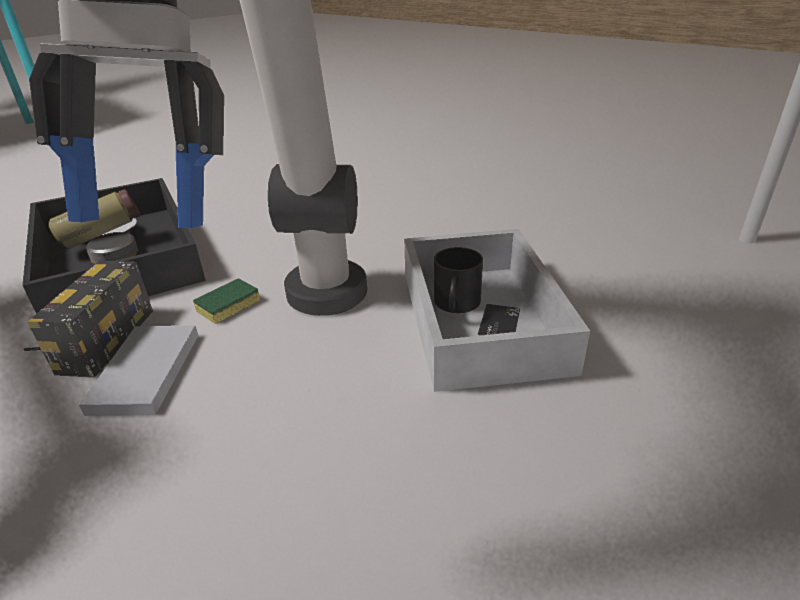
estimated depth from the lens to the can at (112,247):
1.005 m
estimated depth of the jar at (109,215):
1.025 m
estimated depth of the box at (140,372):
0.726 m
